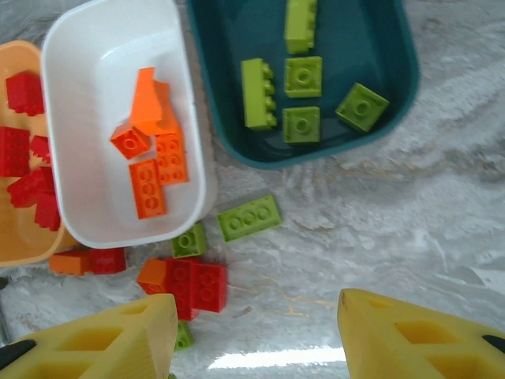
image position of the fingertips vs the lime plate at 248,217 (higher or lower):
Lower
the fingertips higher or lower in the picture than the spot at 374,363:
Higher
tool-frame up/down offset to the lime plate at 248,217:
Down by 0.09 m
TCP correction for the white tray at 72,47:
Left by 0.20 m, then up by 0.07 m
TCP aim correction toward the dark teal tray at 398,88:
Right by 0.12 m, then up by 0.04 m
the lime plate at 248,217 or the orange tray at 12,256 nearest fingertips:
The lime plate
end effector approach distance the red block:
0.18 m
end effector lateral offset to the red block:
Left by 0.06 m
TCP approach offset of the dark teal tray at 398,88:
0.19 m
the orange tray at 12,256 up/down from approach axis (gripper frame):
Down by 0.15 m
